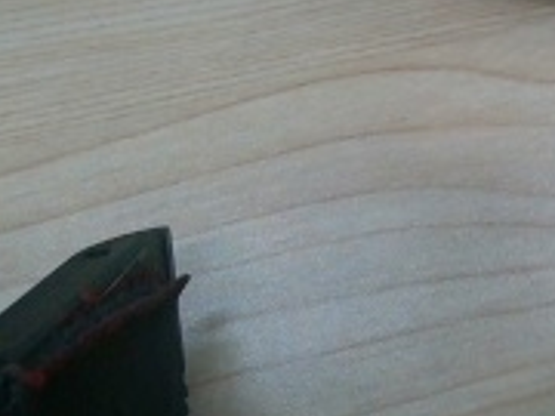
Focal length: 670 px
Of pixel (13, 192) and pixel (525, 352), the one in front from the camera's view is pixel (525, 352).
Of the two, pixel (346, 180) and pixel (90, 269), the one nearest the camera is pixel (90, 269).
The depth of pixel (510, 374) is 93 millimetres.
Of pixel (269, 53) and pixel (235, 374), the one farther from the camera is pixel (269, 53).
